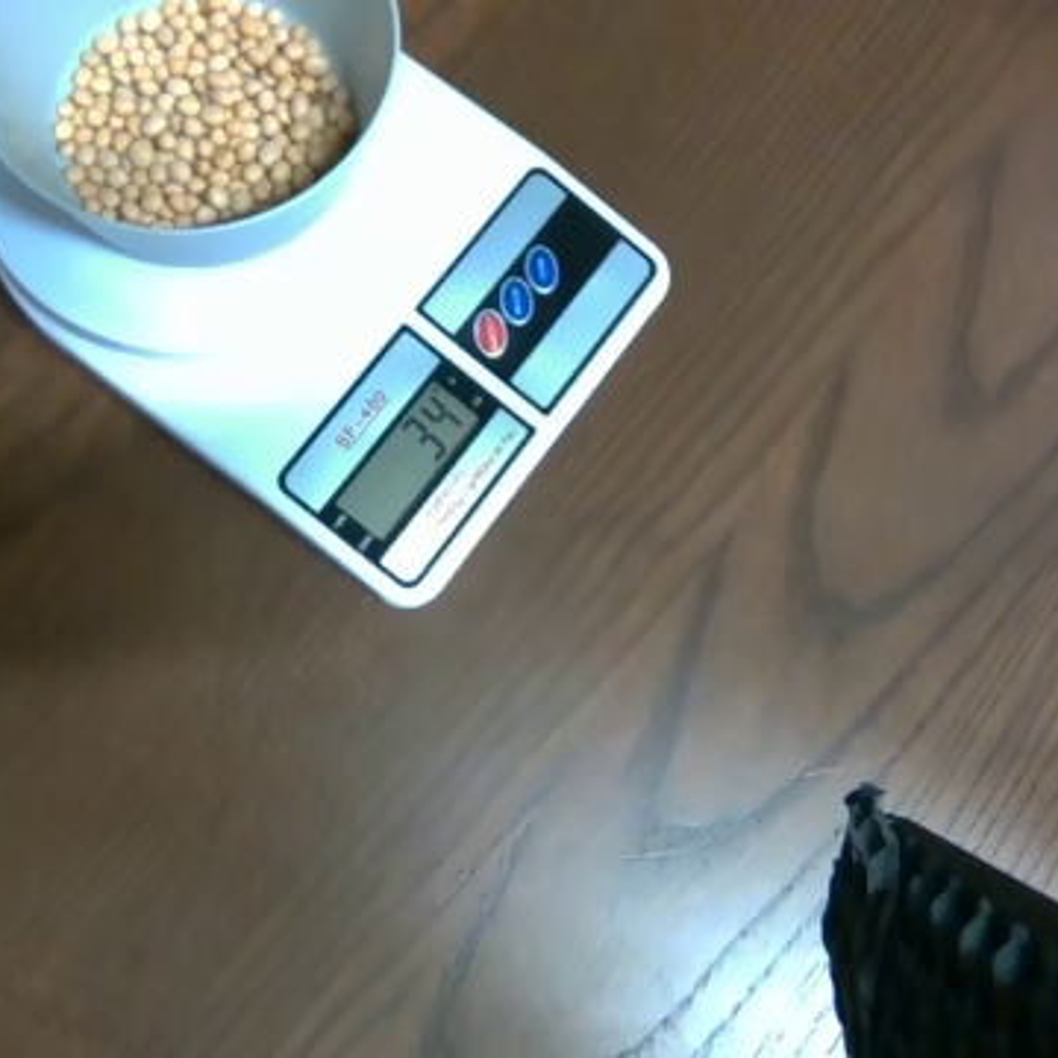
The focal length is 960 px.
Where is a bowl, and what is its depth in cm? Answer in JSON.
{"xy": [16, 104], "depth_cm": 27.2}
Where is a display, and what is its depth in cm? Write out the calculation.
Position in the image: (427, 439)
Opposite edges: (359, 522), (456, 400)
Apparent size = √((456 - 359)² + (522 - 400)²) = 156 px
Real size ≈ 5.1 cm
Distance = focal length · real size / apparent size = 960 · 5.1 / 156 = 31.4 cm
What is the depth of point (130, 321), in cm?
28.6
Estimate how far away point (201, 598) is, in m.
0.31
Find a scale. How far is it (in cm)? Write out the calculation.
Position in the image: (368, 365)
Opposite edges: (159, 421), (428, 72)
Apparent size = √((428 - 159)² + (421 - 72)²) = 441 px
Real size ≈ 15.1 cm
Distance = focal length · real size / apparent size = 960 · 15.1 / 441 = 32.9 cm
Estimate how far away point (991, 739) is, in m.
0.32
